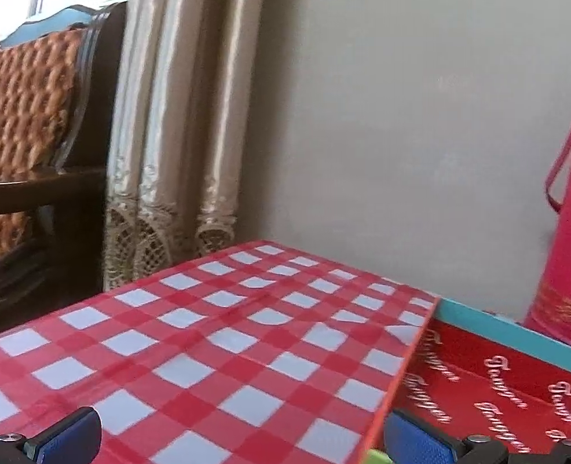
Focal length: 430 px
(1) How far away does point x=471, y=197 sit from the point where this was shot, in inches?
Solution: That's 22.6 in.
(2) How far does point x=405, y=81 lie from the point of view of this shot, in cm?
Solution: Close to 59.9 cm.
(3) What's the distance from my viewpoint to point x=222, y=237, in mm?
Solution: The camera is 685 mm from point x=222, y=237.
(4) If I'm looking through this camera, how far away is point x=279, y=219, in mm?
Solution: Depth: 717 mm.
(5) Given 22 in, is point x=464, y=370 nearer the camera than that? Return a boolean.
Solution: true
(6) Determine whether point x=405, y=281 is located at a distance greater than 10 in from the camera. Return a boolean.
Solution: true
